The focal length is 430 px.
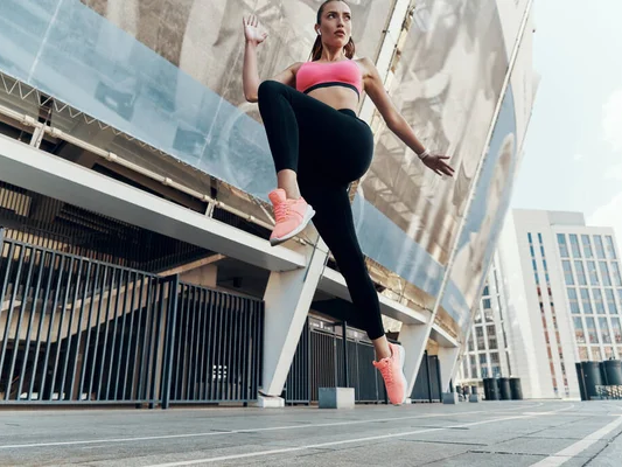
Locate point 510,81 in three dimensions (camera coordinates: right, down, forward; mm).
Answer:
(8068, -6167, 17556)

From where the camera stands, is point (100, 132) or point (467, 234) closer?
point (100, 132)

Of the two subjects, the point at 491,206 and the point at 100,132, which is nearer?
the point at 100,132

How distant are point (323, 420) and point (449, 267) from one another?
46.5 feet

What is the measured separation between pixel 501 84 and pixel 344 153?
691 inches

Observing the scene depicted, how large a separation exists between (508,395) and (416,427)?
131 feet

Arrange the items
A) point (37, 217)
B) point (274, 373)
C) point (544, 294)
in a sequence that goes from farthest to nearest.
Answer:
point (544, 294) > point (37, 217) > point (274, 373)

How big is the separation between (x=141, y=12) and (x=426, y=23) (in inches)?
308

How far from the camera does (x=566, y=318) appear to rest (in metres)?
67.4

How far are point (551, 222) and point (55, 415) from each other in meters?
84.4

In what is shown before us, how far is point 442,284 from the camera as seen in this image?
18.1 metres

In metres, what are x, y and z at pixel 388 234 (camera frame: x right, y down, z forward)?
(2.33, 0.02, 13.07)

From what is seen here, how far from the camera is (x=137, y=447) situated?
7.16ft

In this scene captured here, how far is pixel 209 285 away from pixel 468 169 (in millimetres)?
10570

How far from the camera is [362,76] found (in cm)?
184

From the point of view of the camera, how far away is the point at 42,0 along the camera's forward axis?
19.3 ft

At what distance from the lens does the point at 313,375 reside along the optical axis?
43.4ft

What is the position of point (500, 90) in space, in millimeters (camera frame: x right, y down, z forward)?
(7284, -5517, 16720)

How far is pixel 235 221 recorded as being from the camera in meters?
11.7

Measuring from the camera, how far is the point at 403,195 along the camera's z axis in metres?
13.6

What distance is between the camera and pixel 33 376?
688 cm

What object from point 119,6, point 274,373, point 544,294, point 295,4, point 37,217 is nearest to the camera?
point 119,6

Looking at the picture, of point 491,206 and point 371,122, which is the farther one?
point 491,206
